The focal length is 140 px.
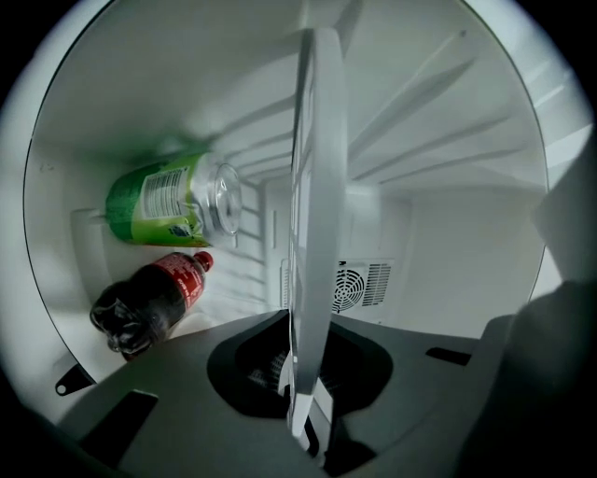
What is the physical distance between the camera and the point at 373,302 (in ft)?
0.817

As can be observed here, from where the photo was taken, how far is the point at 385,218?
0.725ft

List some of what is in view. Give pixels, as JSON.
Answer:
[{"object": "cola bottle", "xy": [150, 300]}, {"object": "green bottle", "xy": [173, 199]}]

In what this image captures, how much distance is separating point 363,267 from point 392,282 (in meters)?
0.079

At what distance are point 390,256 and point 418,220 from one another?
85mm

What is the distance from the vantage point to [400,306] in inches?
9.57

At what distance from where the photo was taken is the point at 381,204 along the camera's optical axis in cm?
21.7

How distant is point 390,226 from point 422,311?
6.77 inches

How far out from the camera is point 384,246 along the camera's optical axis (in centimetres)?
23.0

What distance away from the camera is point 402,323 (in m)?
0.232

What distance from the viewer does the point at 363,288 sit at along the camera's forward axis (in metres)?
0.242

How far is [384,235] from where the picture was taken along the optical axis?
0.741ft

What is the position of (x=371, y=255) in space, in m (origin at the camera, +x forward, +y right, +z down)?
(0.231, 0.130, 0.026)

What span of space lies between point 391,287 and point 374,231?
4.90 inches

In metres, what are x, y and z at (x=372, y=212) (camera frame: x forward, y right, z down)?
(0.219, 0.126, -0.048)
